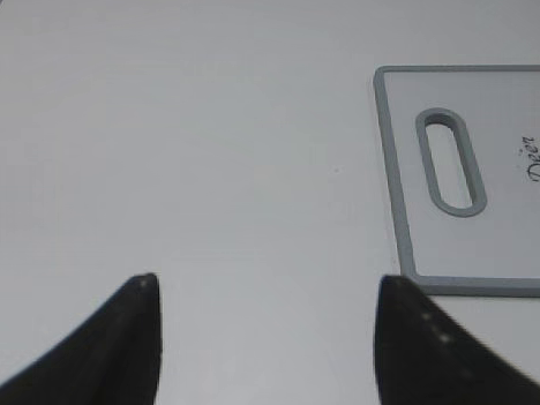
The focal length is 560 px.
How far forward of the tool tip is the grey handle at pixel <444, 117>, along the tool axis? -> Around 14.2 in forward.
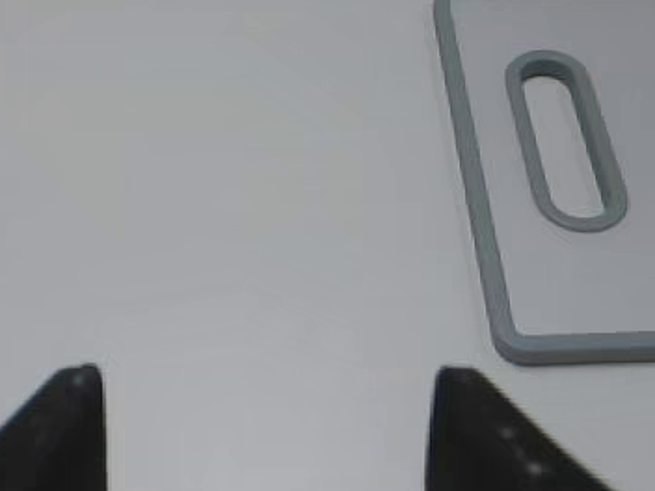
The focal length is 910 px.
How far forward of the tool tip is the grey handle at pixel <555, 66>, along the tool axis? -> Around 13.9 in forward.
